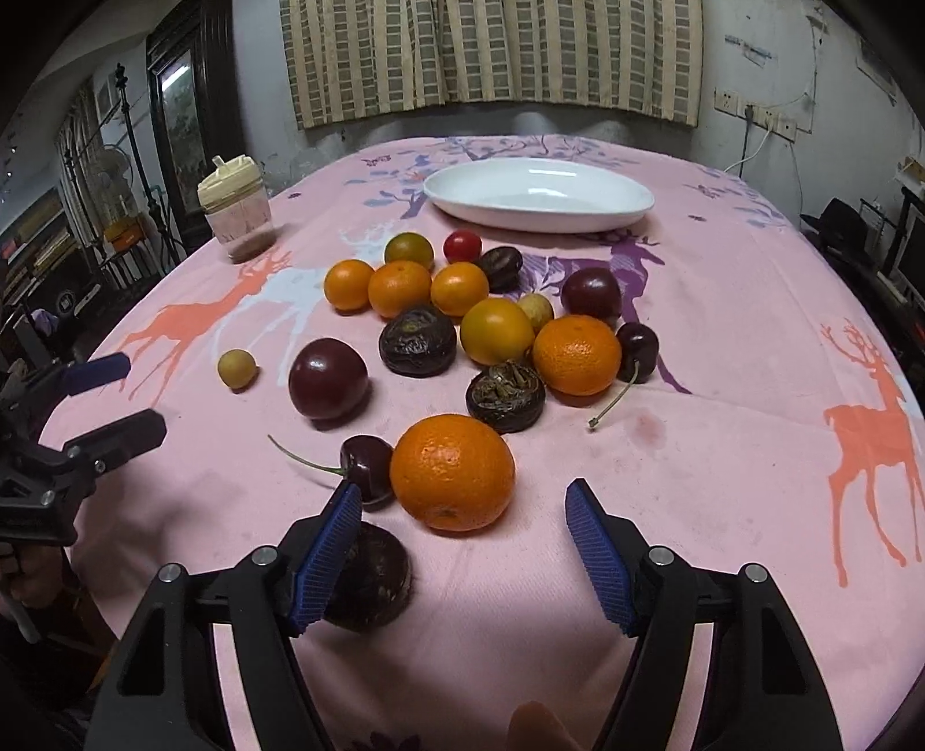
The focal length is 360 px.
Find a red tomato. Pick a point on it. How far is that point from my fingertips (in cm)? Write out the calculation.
Where the fingertips would meet: pixel (467, 491), depth ≈ 12.9 cm
Red tomato: pixel (461, 246), depth ≈ 26.1 cm
Ahead = object depth - fingertip depth = 26.1 - 12.9 = 13.2 cm
Right of the fingertips ≈ -0.3 cm
Down from the fingertips ≈ -15.1 cm
Straight-line distance = sqrt(ahead^2 + right^2 + down^2) = sqrt(13.2^2 + (-0.3)^2 + (-15.1)^2) = 20.1 cm
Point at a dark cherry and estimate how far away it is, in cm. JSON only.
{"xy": [366, 467], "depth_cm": 13.5}
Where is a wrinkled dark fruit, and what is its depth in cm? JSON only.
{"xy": [370, 584], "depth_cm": 10.3}
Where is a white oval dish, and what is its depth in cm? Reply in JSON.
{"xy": [538, 196], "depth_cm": 37.2}
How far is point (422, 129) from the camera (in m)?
1.018
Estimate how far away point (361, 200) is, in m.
0.416
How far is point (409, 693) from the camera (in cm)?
8.8
